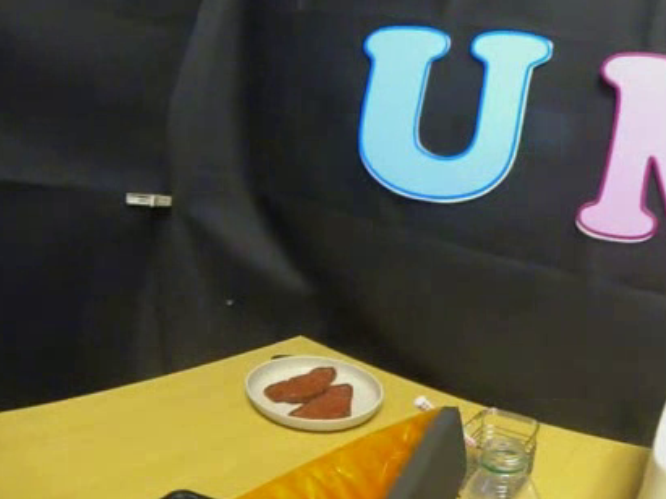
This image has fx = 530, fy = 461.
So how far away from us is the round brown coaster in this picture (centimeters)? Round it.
no round brown coaster visible

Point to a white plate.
(315, 391)

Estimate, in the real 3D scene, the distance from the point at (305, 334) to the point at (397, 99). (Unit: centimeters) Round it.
approx. 56 centimetres

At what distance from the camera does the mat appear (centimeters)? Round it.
not visible

